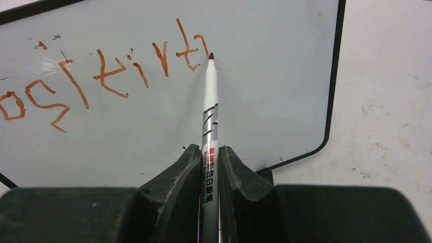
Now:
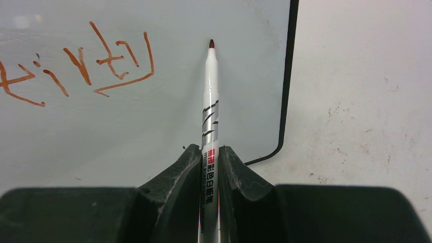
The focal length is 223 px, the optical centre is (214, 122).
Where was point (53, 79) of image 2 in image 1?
[139, 71]
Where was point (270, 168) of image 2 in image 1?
[311, 164]
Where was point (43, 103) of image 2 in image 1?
[127, 95]
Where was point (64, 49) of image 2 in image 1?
[152, 43]
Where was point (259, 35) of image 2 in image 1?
[311, 28]
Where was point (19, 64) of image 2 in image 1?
[116, 58]
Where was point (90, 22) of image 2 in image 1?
[176, 19]
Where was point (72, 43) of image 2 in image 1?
[159, 38]
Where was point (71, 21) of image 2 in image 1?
[163, 18]
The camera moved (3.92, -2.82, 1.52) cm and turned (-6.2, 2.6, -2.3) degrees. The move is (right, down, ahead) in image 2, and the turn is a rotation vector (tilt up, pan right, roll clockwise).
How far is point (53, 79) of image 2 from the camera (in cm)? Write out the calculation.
Match in image 1: (139, 71)
Lens distortion: small
With the camera's turn undone = (139, 71) rotated by (6.2, -2.6, 2.3) degrees = (128, 40)
Parallax in x = 128 − 53 = 75 px
Pixels from centre = 128 − 214 = -86 px
Depth = (focal length × move right − pixels from centre × move ahead) / parallax = (223 × 3.92 − (-86) × 1.52) / 75 = (874.16 − (-130.72)) / 75 = 1004.88 / 75 = 13.4 cm
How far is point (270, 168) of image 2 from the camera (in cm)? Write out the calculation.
Match in image 1: (311, 164)
Lens distortion: small
With the camera's turn undone = (311, 164) rotated by (6.2, -2.6, 2.3) degrees = (297, 142)
Parallax in x = 297 − 270 = 27 px
Pixels from centre = 297 − 214 = 83 px
Depth = (focal length × move right − pixels from centre × move ahead) / parallax = (223 × 3.92 − 83 × 1.52) / 27 = (874.16 − 126.16) / 27 = 748 / 27 = 27.7 cm
